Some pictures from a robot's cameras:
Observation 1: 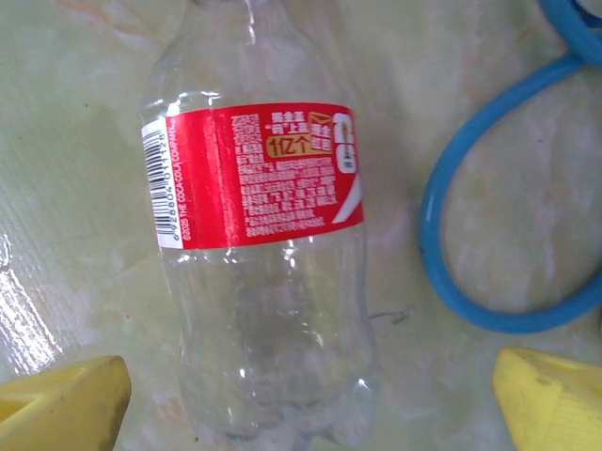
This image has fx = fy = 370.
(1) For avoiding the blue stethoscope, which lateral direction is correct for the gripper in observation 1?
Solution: left
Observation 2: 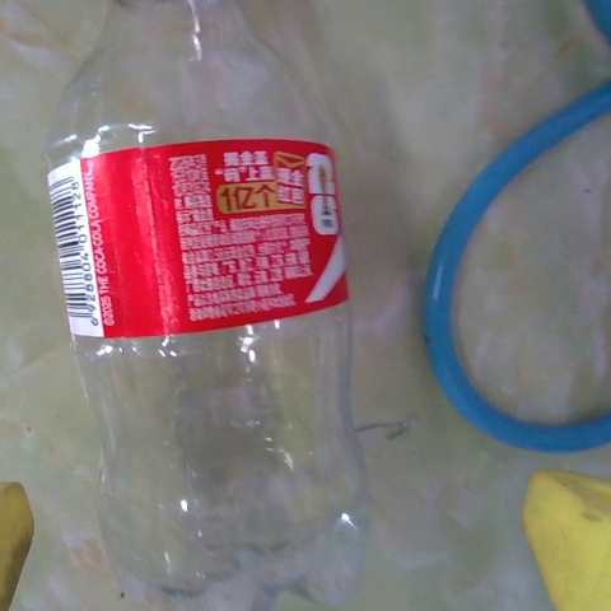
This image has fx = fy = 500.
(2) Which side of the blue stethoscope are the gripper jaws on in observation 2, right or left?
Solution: left
